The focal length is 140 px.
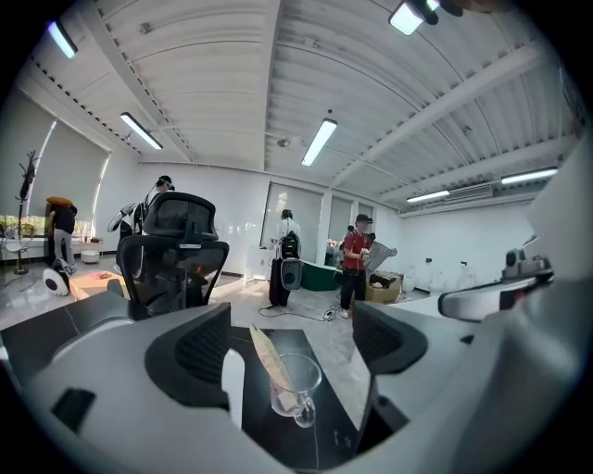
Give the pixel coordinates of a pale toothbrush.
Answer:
(266, 358)

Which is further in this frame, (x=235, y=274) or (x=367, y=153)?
(x=235, y=274)

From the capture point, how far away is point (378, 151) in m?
1.982

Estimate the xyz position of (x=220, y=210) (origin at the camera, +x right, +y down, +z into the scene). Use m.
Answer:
(-1.866, -0.646, 3.173)

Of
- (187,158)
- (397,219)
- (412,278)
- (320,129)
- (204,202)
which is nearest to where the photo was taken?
(204,202)

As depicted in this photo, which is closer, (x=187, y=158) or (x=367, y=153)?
(x=367, y=153)

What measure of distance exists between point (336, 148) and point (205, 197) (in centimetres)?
320.9

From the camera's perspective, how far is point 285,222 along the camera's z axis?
2.155m

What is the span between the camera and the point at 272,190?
365.5cm

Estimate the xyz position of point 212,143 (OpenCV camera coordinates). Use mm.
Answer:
(-1828, -2025, 2443)

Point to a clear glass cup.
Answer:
(296, 390)

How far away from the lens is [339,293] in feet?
10.229

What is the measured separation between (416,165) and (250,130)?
10.854 ft

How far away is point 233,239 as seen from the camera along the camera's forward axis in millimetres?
3249

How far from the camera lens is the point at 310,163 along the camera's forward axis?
246.1 centimetres

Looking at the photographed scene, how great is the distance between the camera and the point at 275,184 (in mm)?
3676

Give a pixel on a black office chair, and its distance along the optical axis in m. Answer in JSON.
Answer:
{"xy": [177, 245], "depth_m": 0.431}

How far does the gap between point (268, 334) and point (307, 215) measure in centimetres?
362.8

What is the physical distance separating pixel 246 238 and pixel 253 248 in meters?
0.545

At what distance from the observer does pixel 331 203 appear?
3970 millimetres
